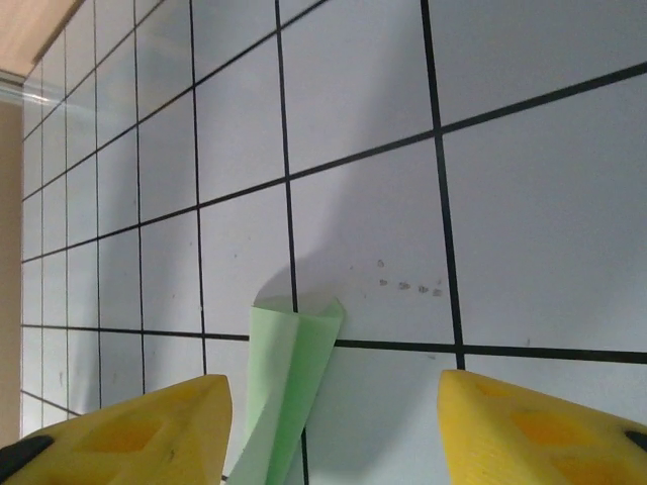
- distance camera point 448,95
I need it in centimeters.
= 18.4
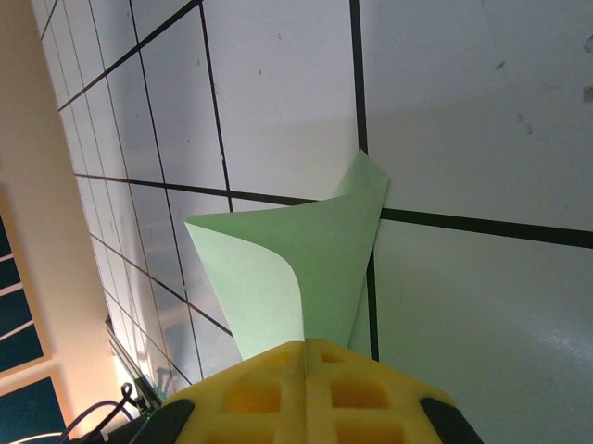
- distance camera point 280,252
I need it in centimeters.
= 11.8
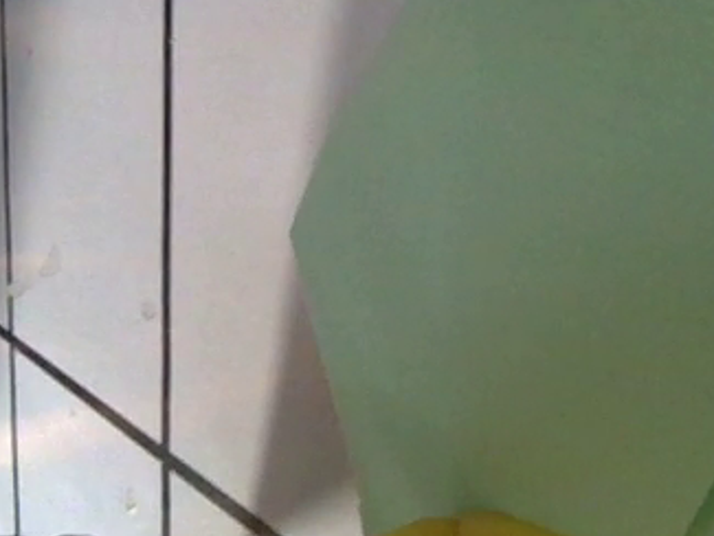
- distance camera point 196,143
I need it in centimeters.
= 16.5
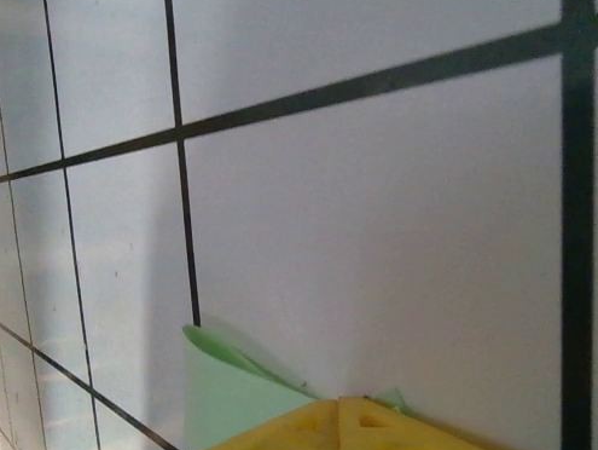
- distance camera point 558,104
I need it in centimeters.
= 6.0
